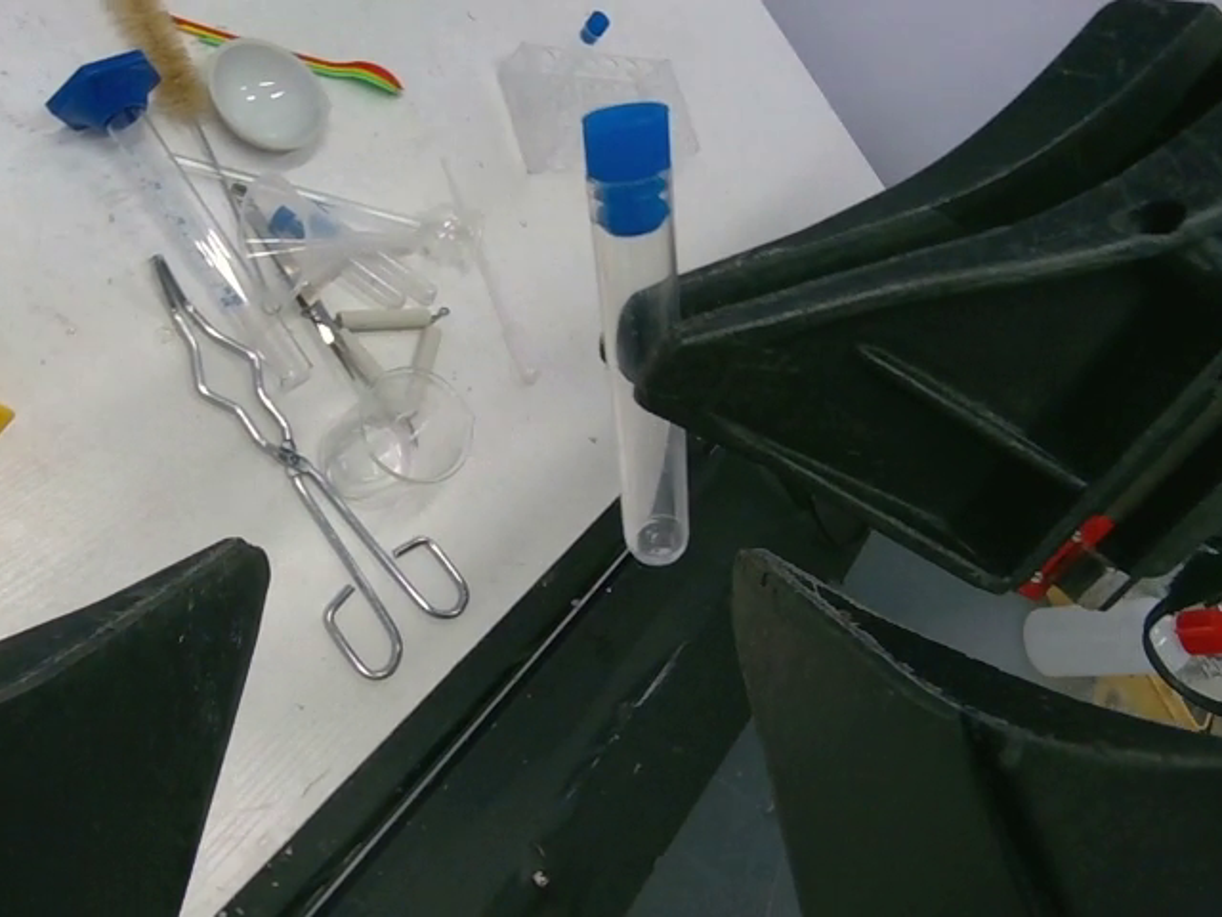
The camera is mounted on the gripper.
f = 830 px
Should someone behind the camera, looking the same way, grab the blue cap at (102, 94) with their right or left hand if they want to reach across their body? right
Which half of the photo would a careless crop have to discard to lose the blue cap at (102, 94), left or right? left
